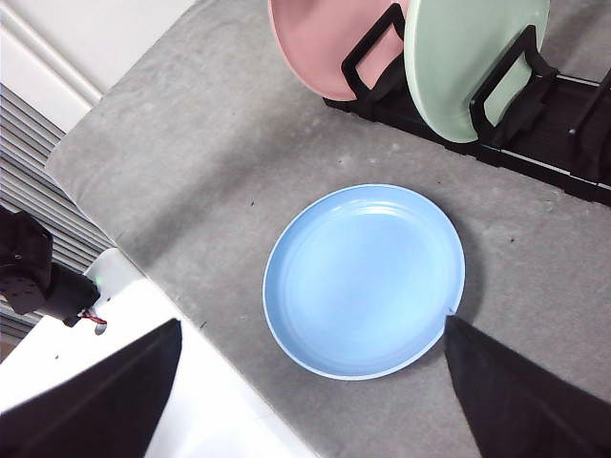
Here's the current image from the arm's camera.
Moving sideways, through which edge could the pale green plate located at <456, 38> leave the frame only after the longer trip: right or left? Left
With sorted(objs, key=lambda o: -o.x), would the pale green plate located at <456, 38> appear after or before a detection at the image's centre column? Before
Which way should the black rack located at <550, 137> slide to reach the nearer side edge of the photo, left or right? Right
